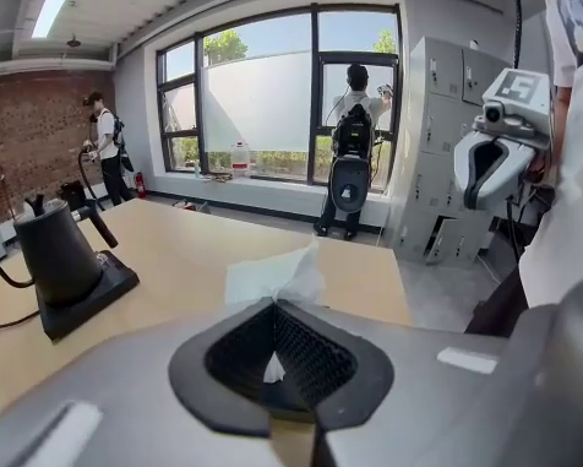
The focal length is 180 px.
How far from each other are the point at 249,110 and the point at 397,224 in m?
2.17

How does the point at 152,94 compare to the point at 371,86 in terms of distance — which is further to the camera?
the point at 152,94

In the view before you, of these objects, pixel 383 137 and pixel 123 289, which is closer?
pixel 123 289

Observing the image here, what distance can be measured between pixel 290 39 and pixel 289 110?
898 millimetres

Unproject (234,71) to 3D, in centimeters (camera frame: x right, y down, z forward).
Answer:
(-70.9, -210.5, 180.0)

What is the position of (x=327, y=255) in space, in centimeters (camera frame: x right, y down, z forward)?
(8.2, 5.1, 42.2)

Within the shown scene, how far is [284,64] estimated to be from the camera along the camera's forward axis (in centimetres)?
165.0

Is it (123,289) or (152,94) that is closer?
(123,289)

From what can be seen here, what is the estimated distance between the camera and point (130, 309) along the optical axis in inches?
9.43

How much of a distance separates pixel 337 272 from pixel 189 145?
322.3 centimetres

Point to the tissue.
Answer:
(279, 276)

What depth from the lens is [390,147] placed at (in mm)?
1864

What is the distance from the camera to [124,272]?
0.28m

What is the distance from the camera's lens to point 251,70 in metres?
1.76

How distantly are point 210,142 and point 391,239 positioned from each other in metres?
2.69

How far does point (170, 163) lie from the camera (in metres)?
2.81

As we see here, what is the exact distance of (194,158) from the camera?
2667mm

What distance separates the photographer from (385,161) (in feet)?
6.44
